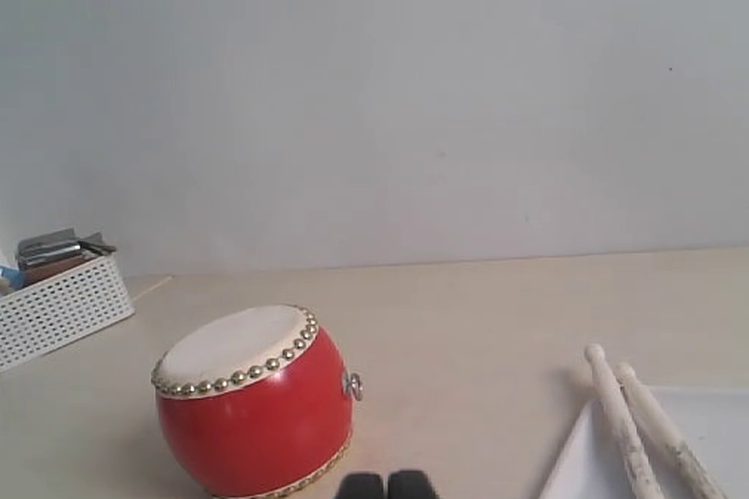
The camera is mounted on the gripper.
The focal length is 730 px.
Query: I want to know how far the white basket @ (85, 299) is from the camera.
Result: It's 39.7 in away.
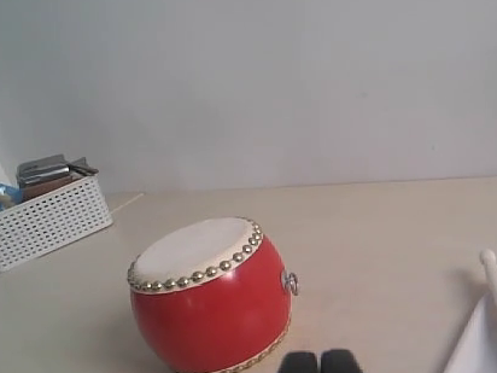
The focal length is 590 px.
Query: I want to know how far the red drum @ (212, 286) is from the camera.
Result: It's 18.7 in away.
